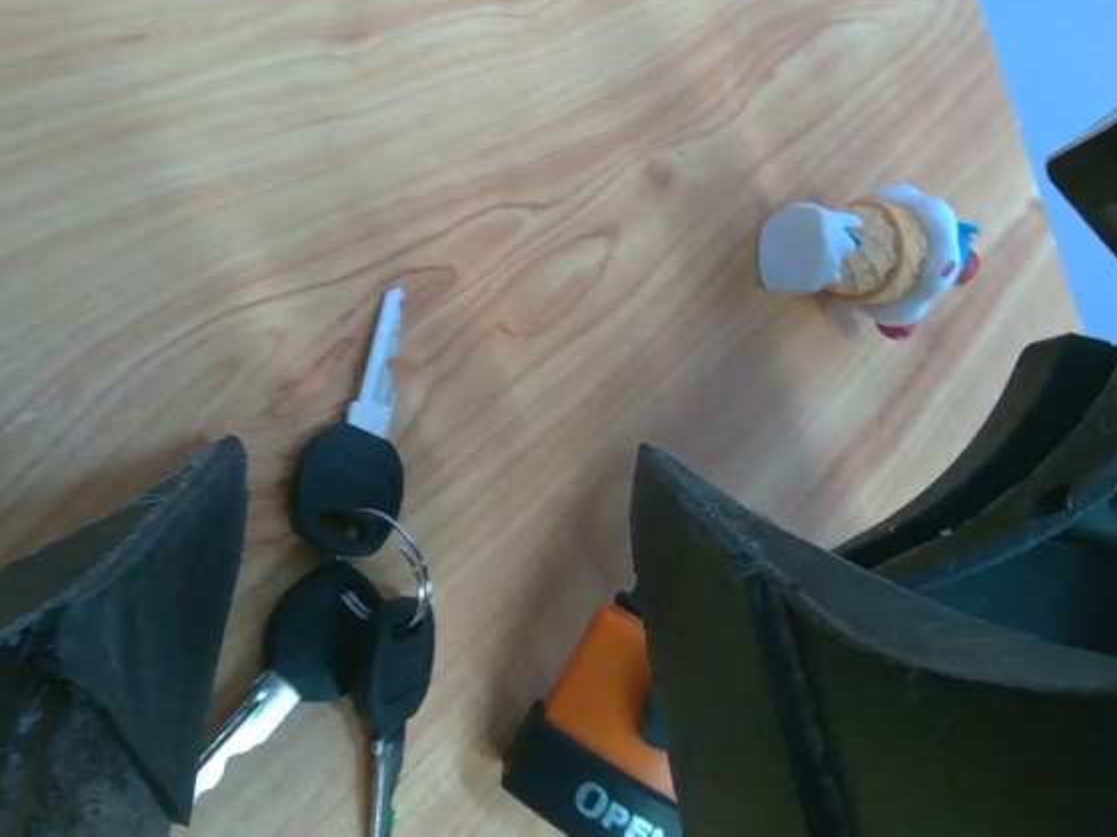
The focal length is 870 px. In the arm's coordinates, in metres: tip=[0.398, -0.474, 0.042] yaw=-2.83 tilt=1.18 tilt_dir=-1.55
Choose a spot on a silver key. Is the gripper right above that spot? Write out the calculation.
Silver key: at (377, 401)
Spot straight below the gripper: (381, 471)
Offset right in the picture: about 0.001 m
Offset up in the picture: about 0.014 m
Picture right, in the arm's axes = (cos(yaw), sin(yaw)) = (cos(-2.83), sin(-2.83)) = (-0.952, -0.307)
Picture up, in the arm's axes = (-sin(yaw), cos(yaw)) = (0.307, -0.952)
Move = offset right * picture right + offset up * picture up = 0.001 * (-0.952, -0.307) + 0.014 * (0.307, -0.952) = (0.003, -0.014) m
Target = tip + move = (0.398, -0.474) + (0.003, -0.014) = (0.401, -0.488) m
Length of the move = sqrt(0.003^2 + (-0.014)^2) = 0.014 m
Lined up (within 0.02 m)? 0.014 < 0.02, so yes
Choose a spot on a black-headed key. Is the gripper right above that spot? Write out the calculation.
Black-headed key: at (317, 621)
Spot straight below the gripper: (381, 471)
Offset right in the picture: about -0.011 m
Offset up in the picture: about -0.027 m
Picture right, in the arm's axes = (cos(yaw), sin(yaw)) = (cos(-2.83), sin(-2.83)) = (-0.952, -0.307)
Picture up, in the arm's axes = (-sin(yaw), cos(yaw)) = (0.307, -0.952)
Move = offset right * picture right + offset up * picture up = -0.011 * (-0.952, -0.307) + (-0.027) * (0.307, -0.952) = (0.002, 0.029) m
Target = tip + move = (0.398, -0.474) + (0.002, 0.029) = (0.400, -0.445) m
Length of the move = sqrt(0.002^2 + 0.029^2) = 0.029 m
Lined up (within 0.02 m)? 0.029 >= 0.02, so no
